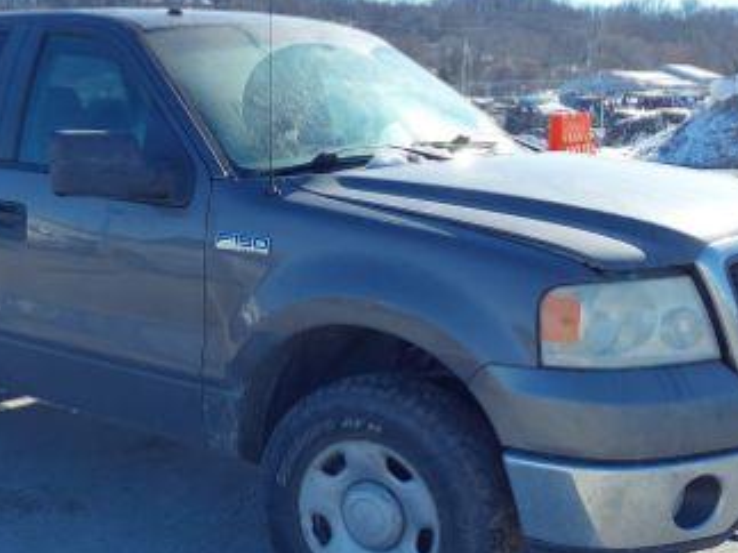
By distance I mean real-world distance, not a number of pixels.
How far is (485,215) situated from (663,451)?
846 millimetres

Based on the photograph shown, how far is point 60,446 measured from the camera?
558 centimetres

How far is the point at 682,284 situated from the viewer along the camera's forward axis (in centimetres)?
337

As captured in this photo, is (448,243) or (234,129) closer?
(448,243)

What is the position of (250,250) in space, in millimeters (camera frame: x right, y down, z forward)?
(-385, -85, 3844)

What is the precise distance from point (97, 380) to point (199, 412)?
53 centimetres

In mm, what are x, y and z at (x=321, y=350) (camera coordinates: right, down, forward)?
(-160, 248, 3959)

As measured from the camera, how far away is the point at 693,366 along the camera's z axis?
11.0ft

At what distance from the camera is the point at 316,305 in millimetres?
3669

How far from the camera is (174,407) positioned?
4186 mm

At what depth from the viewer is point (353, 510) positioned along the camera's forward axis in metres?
3.68

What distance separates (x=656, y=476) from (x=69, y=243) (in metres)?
2.29

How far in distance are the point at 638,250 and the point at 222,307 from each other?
54.0 inches

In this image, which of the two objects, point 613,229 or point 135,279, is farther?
point 135,279

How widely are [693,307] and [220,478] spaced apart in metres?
2.54

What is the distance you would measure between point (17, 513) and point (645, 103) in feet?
204

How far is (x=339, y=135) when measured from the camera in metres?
4.40

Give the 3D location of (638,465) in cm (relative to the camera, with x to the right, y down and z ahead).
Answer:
(72, 51, 324)

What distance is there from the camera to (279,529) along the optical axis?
3846mm

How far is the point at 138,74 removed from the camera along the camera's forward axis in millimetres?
4279
